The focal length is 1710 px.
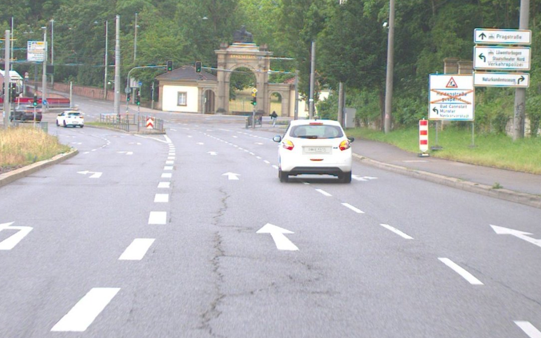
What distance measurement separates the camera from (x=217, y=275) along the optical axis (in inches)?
623

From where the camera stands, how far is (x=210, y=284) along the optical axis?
49.9ft

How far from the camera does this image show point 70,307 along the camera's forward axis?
528 inches

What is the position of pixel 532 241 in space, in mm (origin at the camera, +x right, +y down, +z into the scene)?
(3085, 847, 20126)

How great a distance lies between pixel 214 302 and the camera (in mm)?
13849

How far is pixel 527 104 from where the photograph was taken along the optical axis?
70.6 m

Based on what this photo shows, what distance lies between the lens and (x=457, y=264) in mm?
17197

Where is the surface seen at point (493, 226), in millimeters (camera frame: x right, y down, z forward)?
(3006, 767, 23022)

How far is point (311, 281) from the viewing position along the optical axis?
15.3 meters

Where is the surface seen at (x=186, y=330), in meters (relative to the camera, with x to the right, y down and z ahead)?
(-0.58, 1.11, 11.88)

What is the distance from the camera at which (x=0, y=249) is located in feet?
60.9

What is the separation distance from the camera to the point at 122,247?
18.6 meters
